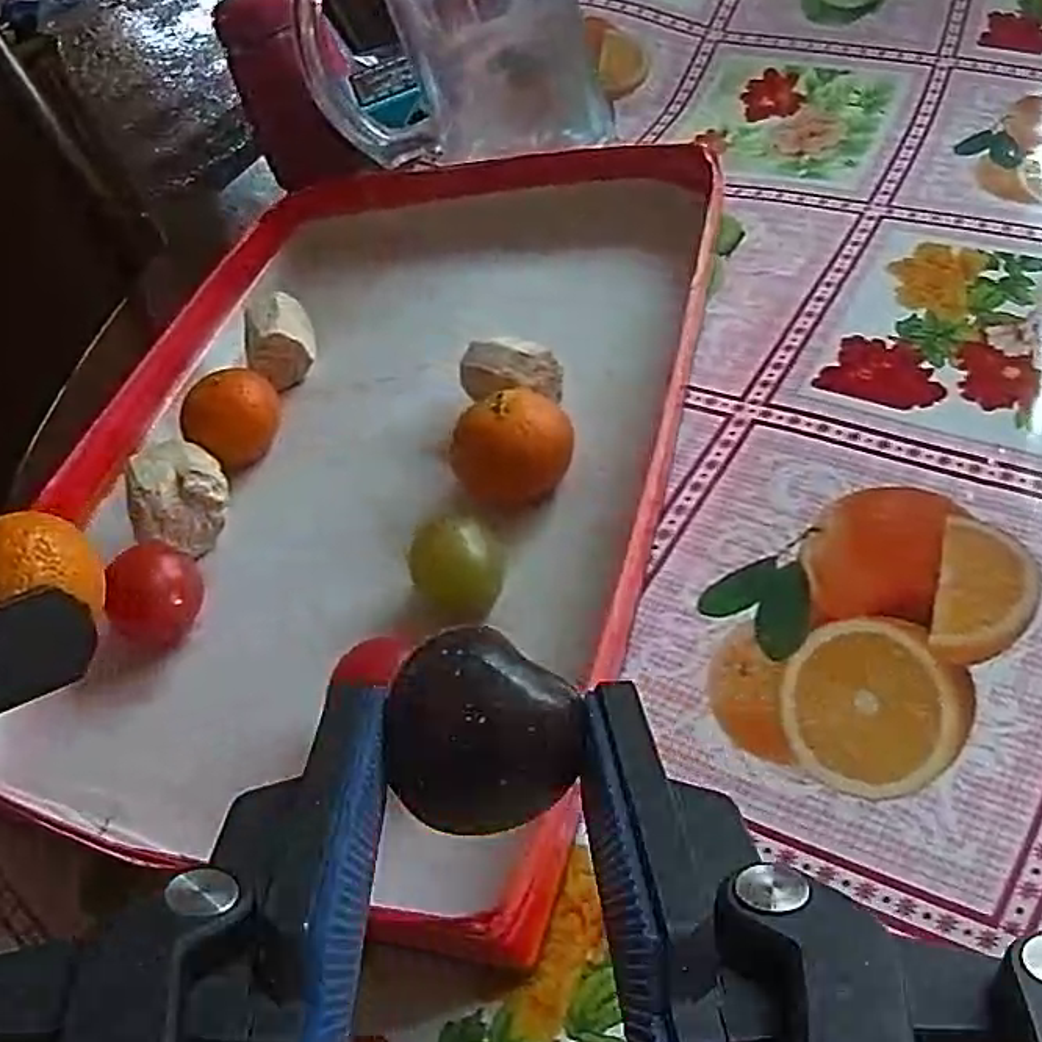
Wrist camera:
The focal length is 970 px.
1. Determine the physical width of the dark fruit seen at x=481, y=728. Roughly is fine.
1 inch
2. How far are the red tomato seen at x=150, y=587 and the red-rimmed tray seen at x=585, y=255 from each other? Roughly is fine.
8 inches
